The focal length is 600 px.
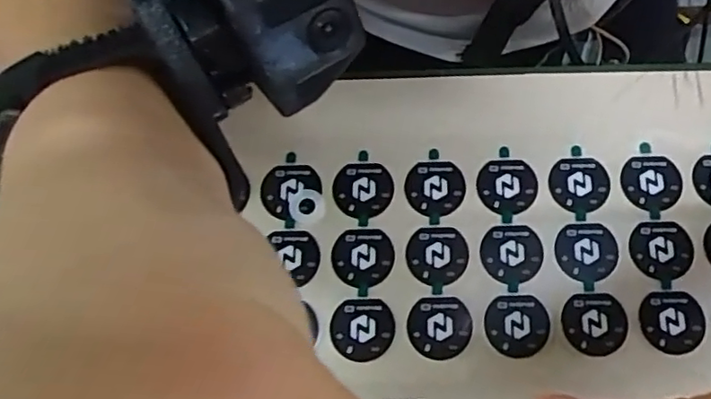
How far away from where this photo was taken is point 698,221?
226mm

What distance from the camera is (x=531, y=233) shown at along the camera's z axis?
232 millimetres

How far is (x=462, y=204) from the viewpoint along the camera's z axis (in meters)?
0.238

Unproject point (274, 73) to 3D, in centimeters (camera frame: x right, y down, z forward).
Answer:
(-1.8, -2.9, 13.9)

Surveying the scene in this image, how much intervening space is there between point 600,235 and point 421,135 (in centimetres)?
8.1

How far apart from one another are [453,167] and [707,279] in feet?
0.352

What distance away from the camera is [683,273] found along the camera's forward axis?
22.1 cm

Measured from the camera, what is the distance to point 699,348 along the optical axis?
0.214m

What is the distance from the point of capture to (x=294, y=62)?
0.459ft

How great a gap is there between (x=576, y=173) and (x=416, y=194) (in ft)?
0.216

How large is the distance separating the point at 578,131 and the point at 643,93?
3.3cm

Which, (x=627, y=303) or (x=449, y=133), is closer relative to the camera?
(x=627, y=303)

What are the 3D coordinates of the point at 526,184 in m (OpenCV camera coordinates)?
(0.070, -0.006, 0.237)

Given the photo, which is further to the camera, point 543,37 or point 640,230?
point 543,37

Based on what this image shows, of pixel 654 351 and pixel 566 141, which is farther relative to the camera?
pixel 566 141

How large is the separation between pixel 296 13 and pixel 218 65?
2.5cm

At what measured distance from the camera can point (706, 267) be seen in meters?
0.221

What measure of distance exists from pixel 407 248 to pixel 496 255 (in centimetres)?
3.5

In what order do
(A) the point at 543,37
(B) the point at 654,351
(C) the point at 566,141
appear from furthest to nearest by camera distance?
(A) the point at 543,37 → (C) the point at 566,141 → (B) the point at 654,351

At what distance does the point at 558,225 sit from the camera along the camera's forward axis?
232mm

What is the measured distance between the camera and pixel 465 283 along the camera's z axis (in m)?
0.229

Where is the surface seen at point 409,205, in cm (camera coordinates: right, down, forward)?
(2.3, 0.2, 24.0)

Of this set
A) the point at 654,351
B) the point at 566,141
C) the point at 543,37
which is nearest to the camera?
the point at 654,351
